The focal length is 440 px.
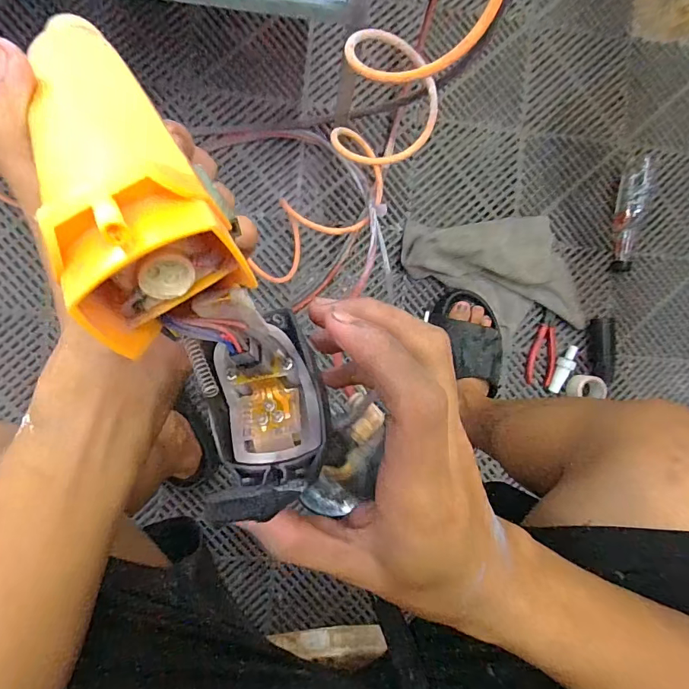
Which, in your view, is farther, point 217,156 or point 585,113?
point 585,113

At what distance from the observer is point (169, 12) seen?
713 mm

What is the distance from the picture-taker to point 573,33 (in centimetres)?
80.2

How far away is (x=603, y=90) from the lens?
0.813 metres

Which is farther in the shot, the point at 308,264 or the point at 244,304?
the point at 308,264

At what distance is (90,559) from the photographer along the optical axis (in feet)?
0.671

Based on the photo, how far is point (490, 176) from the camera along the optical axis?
0.787m

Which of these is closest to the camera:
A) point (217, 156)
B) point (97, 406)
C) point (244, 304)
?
point (244, 304)

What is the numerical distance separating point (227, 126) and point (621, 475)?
74.5cm

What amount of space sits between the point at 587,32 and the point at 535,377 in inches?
25.40

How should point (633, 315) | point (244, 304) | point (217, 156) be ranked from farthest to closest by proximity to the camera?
point (633, 315) > point (217, 156) > point (244, 304)

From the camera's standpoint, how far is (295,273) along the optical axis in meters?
0.747

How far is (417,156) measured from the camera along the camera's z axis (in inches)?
30.47

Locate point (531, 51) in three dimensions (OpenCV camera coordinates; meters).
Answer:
(0.342, -0.535, 0.796)

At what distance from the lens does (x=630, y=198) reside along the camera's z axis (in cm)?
79.3

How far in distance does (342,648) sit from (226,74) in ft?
2.794

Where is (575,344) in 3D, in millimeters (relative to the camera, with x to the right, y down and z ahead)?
(423, -1, 799)

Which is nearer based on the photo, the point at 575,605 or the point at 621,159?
the point at 575,605

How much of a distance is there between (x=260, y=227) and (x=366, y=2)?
431mm

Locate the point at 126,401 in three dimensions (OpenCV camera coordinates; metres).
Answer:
(-0.098, 0.025, 0.195)

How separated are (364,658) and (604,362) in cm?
64.0

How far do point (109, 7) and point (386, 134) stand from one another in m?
0.478

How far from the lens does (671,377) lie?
0.831 metres
